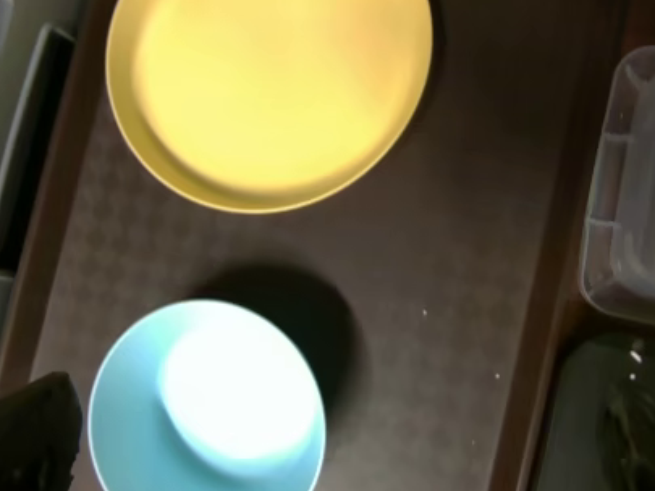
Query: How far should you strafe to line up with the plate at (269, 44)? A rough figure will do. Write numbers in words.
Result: Left: four centimetres
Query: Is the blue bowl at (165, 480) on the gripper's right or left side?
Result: Left
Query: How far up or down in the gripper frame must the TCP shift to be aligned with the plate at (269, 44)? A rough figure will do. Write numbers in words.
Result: Up: four centimetres
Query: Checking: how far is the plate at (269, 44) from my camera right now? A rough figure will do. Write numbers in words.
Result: Thirty centimetres
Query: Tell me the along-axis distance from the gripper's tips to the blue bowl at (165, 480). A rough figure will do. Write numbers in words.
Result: Twelve centimetres
